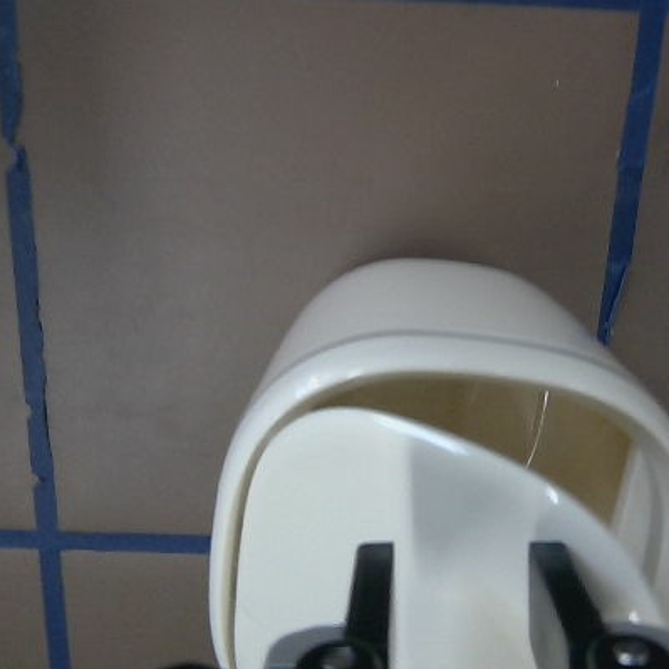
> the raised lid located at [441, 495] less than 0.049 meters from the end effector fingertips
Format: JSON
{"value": true}
